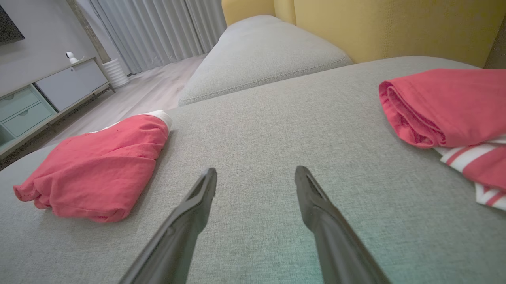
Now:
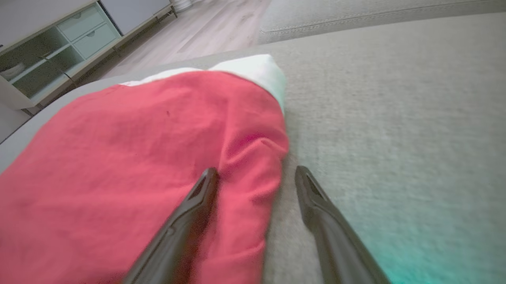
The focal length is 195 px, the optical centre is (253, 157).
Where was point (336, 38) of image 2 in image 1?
[206, 101]
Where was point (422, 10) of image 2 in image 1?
[266, 81]
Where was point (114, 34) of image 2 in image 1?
[49, 111]
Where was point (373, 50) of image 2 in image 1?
[217, 104]
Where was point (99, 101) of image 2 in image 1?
[80, 137]
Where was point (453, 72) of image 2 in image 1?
[237, 108]
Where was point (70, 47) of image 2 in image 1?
[0, 127]
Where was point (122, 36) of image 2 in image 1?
[58, 112]
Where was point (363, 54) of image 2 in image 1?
[212, 106]
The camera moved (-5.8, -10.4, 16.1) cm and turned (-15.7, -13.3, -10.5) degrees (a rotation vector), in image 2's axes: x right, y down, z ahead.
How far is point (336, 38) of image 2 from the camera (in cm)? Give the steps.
In image 1: (206, 101)
Lens distortion: small
Corrected for the turn = (206, 101) rotated by (15.7, 13.3, 10.5) degrees = (266, 34)
Shift in x = 266 - 336 = -70 px
Pixels from centre = 266 - 253 = 13 px
Depth = (focal length * move right - pixels from centre * move ahead) / shift = (195 * (-5.8) - 13 * 16.1) / (-70) = (-1131 - 209.3) / (-70) = -1340.3 / (-70) = 19.1 cm
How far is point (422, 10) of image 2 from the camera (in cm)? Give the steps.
In image 1: (266, 81)
Lens distortion: too large to triangulate
Depth ≈ 28.4 cm
